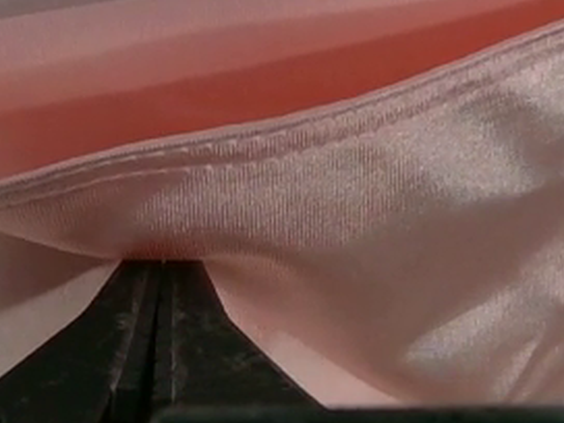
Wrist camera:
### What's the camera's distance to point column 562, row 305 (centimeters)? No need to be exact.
It's 21 centimeters away.

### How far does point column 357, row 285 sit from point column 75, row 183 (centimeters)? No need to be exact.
7 centimeters

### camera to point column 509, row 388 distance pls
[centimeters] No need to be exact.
Close to 22 centimeters.

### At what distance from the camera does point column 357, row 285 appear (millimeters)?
It's about 176 millimeters away.

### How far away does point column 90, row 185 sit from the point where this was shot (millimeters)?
Approximately 138 millimeters.

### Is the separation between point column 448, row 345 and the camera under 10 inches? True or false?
true

